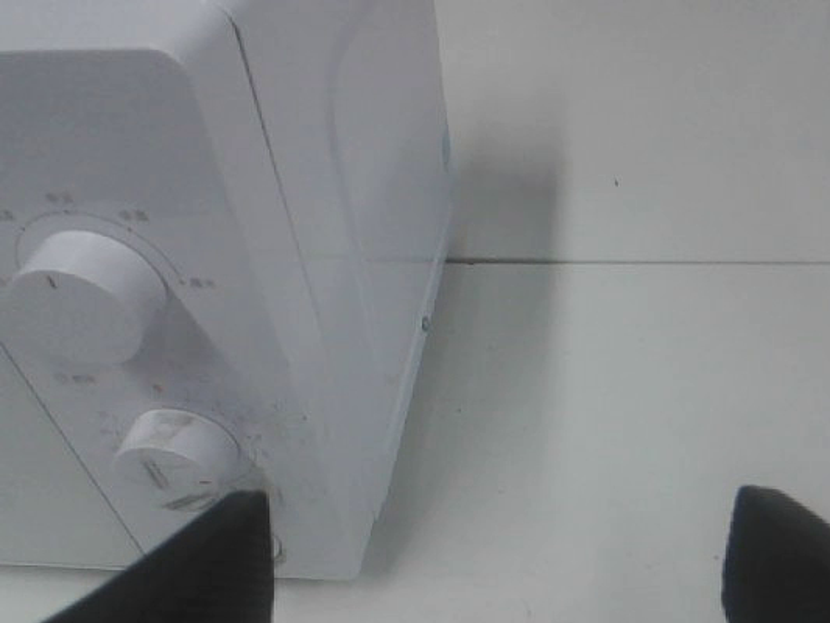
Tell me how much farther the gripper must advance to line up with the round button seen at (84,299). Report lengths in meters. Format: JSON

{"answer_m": 0.102}

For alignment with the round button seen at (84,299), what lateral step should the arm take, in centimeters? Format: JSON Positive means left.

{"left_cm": 10.9}

